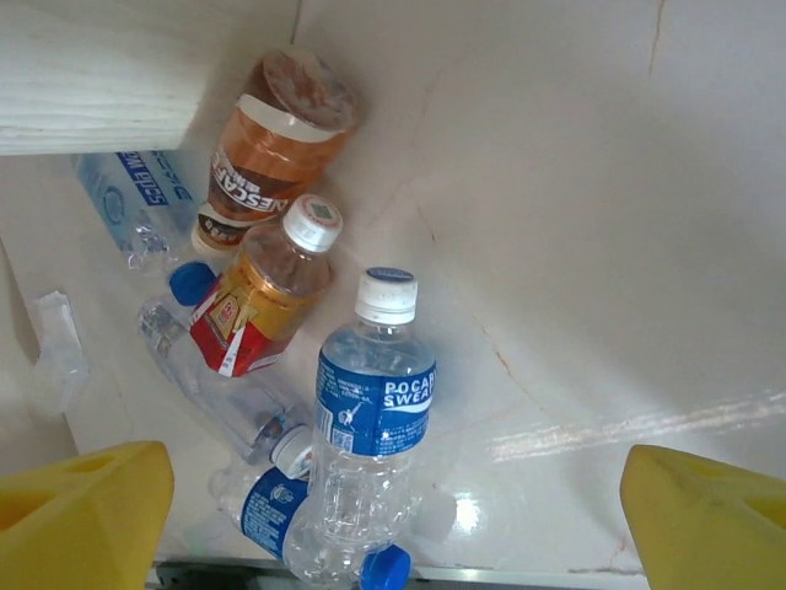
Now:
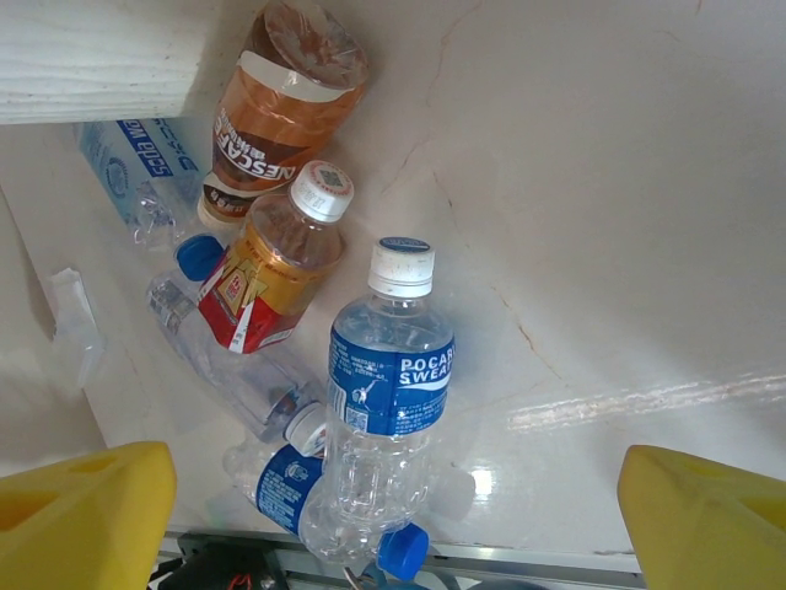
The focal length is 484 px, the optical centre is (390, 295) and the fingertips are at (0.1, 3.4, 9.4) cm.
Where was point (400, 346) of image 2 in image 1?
[384, 370]
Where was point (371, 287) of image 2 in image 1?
[358, 313]
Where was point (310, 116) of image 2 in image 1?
[303, 154]
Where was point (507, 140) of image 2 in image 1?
[486, 181]
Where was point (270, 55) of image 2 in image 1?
[268, 99]
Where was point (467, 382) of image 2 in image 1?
[447, 406]
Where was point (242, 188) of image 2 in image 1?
[236, 218]
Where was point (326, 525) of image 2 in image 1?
[310, 547]
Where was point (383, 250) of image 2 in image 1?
[370, 279]
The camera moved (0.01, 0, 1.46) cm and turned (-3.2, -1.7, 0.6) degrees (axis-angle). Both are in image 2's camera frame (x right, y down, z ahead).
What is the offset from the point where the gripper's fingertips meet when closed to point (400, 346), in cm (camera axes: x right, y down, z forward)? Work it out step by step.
Same point in image 1: (384, 370)
Lens distortion: small
With the camera's turn undone = (384, 370) rotated by (3.2, 1.7, -0.6) degrees = (399, 343)
Shift in y = 343 - 346 = -3 px, too small to triangulate
Depth by eye: about 22.0 cm
Right of the camera = (x - centre x) * depth / focal length = (400 - 390) * 22.0 / 484 = 0.5 cm
Down from the camera = (y - centre y) * depth / focal length = (346 - 295) * 22.0 / 484 = 2.3 cm
Offset = (right, down, depth) - fingertips = (0.5, 2.3, 22.0) - (0.1, 3.4, 9.4) = (0.4, -1.1, 12.6) cm
Would the fingertips close on that exact spot? no
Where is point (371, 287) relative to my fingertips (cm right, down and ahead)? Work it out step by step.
Same point in image 1: (358, 313)
Lens distortion: small
With the camera's turn undone = (358, 313) rotated by (3.2, 1.7, -0.6) degrees = (372, 286)
Shift in x = 372 - 371 = 1 px, too small to triangulate
Depth by eye: about 23.1 cm
Right of the camera = (x - centre x) * depth / focal length = (371 - 390) * 23.1 / 484 = -0.9 cm
Down from the camera = (y - centre y) * depth / focal length = (287 - 295) * 23.1 / 484 = -0.4 cm
Offset = (right, down, depth) - fingertips = (-0.9, -0.4, 23.1) - (0.1, 3.4, 9.4) = (-1.0, -3.8, 13.7) cm
Would the fingertips close on that exact spot? no
